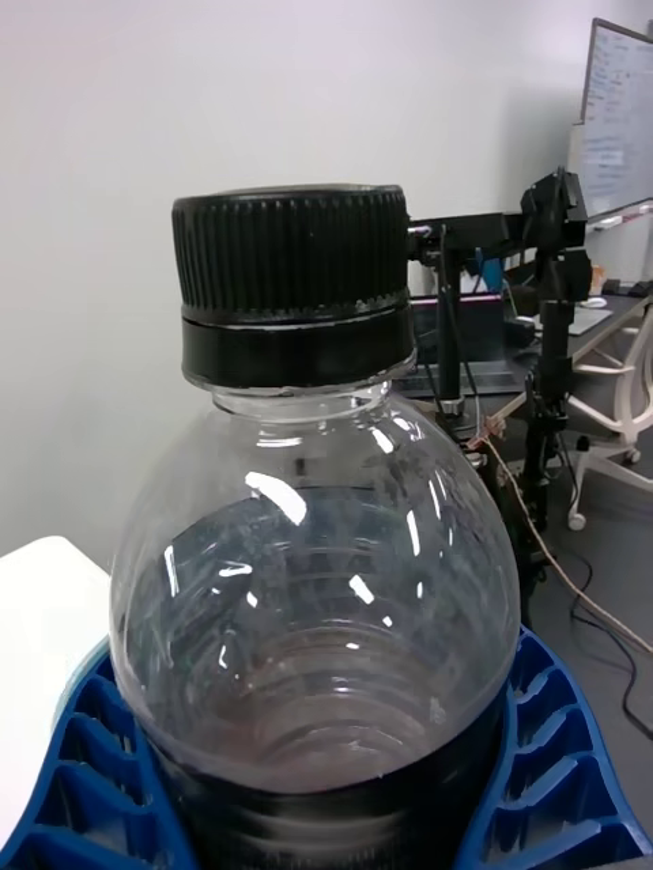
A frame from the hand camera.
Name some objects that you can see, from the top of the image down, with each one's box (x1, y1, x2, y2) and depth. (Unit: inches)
whiteboard: [577, 19, 653, 218]; 120.0 in
black laptop: [395, 294, 524, 398]; 67.4 in
white computer mouse: [581, 296, 608, 309]; 90.6 in
white office chair: [567, 304, 653, 530]; 90.4 in

